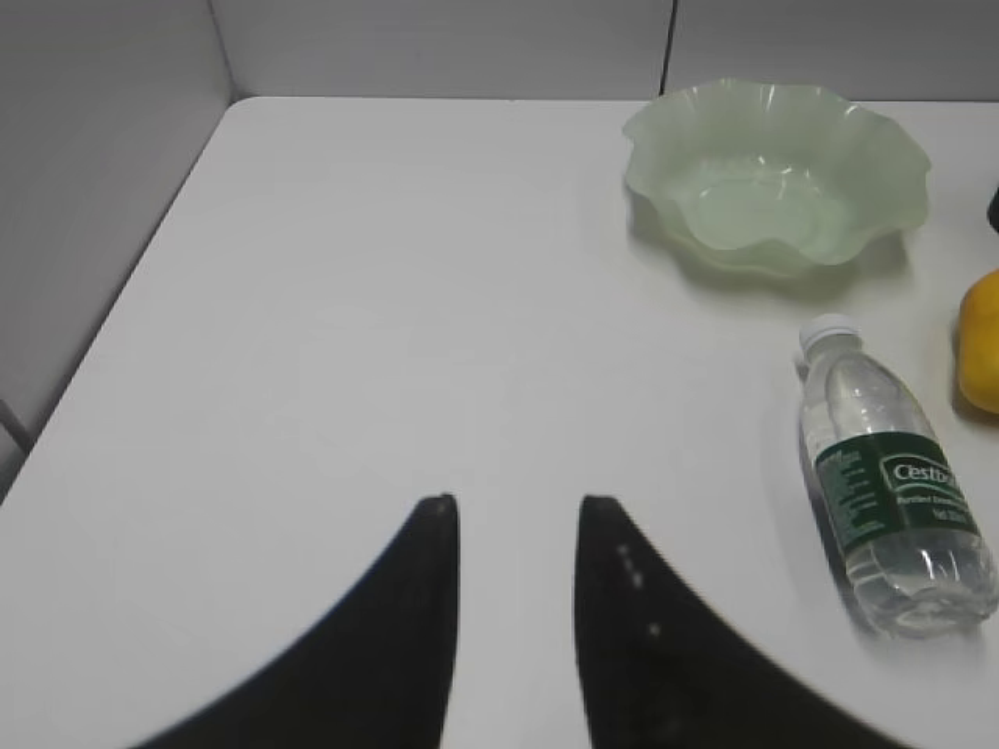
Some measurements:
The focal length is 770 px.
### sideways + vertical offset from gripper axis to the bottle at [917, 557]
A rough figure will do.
right: 17 centimetres, down: 13 centimetres

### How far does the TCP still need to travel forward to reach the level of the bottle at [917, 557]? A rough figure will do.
roughly 18 centimetres

